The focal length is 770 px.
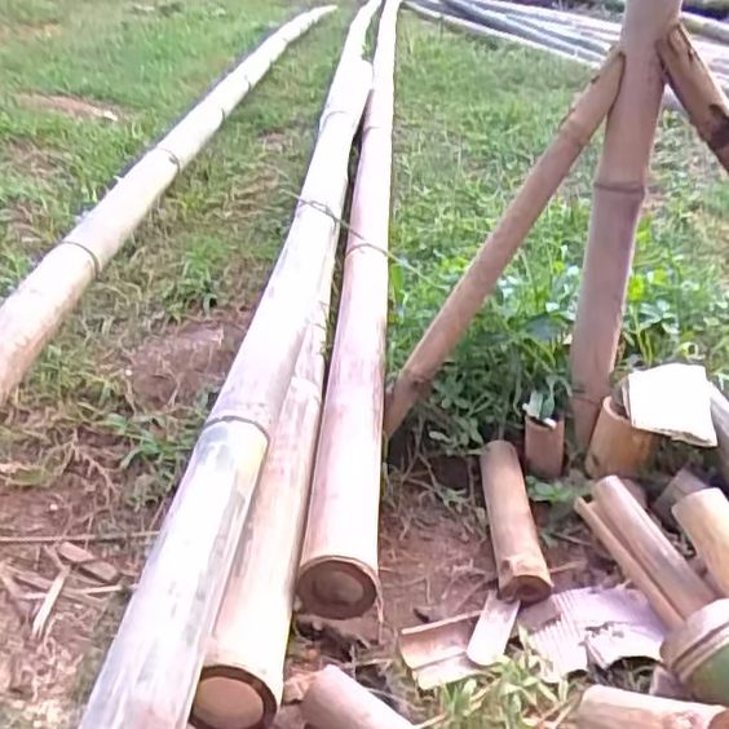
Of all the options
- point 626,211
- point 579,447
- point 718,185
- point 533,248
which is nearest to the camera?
point 626,211

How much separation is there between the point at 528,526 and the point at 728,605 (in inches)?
9.65

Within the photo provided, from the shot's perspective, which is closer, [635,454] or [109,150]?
[635,454]

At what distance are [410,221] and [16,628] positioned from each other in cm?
96.2

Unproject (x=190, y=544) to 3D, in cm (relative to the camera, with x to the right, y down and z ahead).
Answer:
(-12.9, 13.4, 57.6)

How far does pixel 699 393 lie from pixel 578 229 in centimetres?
54.2

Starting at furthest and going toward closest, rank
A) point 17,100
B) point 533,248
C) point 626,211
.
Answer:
1. point 17,100
2. point 533,248
3. point 626,211

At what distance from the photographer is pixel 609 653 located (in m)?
0.754

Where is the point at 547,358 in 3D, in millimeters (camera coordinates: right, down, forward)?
(241, -8, 1021)

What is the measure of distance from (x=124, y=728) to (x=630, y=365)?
78.5cm

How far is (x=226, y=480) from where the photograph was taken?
65.2 centimetres

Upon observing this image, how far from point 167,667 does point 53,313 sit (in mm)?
568

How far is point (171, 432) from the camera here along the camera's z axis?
1041mm

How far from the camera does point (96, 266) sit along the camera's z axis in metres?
1.056

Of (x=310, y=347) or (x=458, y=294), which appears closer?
(x=458, y=294)

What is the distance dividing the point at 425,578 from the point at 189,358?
50.0cm

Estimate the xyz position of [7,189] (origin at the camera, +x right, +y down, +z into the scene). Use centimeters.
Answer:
(-74.3, -36.4, 161.1)

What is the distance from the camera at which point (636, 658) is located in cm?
74.0

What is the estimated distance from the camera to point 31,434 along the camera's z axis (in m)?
1.028

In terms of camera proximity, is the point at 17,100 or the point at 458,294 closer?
the point at 458,294

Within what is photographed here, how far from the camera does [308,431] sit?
877 millimetres

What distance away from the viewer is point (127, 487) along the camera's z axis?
959mm

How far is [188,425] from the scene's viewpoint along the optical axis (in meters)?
1.050
